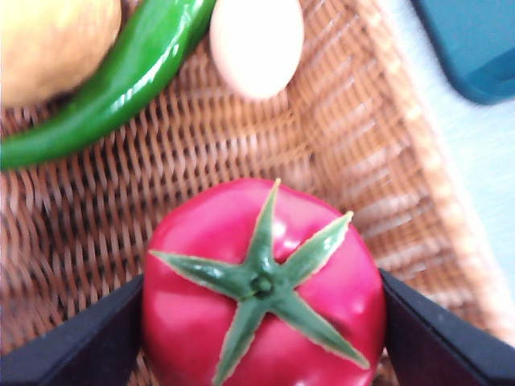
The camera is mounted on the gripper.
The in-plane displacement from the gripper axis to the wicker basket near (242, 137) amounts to 1.2 cm to the left and 3.2 cm up.
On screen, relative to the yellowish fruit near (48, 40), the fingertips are lower.
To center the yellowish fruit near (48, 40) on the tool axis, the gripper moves 7.7 cm to the left and 7.6 cm up.
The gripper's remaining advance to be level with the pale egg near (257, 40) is 7.0 cm.
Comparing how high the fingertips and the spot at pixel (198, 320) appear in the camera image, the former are higher.
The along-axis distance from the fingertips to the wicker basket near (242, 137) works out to 8.2 cm.
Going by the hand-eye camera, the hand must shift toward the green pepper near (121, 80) up.
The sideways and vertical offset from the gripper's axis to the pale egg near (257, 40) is 0.4 cm to the left and 7.8 cm up.
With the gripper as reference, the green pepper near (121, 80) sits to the left.
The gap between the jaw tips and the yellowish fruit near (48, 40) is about 11.4 cm.
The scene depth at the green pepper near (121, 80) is 16.3 cm.
